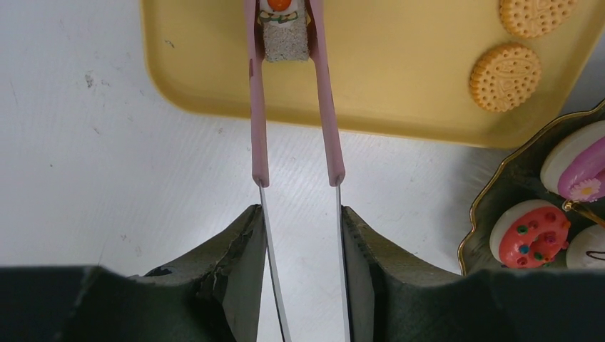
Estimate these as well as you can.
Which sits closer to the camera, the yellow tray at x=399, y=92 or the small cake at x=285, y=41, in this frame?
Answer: The small cake.
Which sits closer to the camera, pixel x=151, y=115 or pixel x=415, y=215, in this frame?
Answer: Pixel x=151, y=115.
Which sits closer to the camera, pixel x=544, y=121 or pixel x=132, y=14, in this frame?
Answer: Pixel x=132, y=14.
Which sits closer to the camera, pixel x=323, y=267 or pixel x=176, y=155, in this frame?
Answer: Pixel x=176, y=155.
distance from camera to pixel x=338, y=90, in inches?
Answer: 9.2 inches.
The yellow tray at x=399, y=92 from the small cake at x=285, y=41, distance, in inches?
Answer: 4.3 inches.
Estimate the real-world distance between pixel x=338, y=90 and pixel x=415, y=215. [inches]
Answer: 5.6 inches.
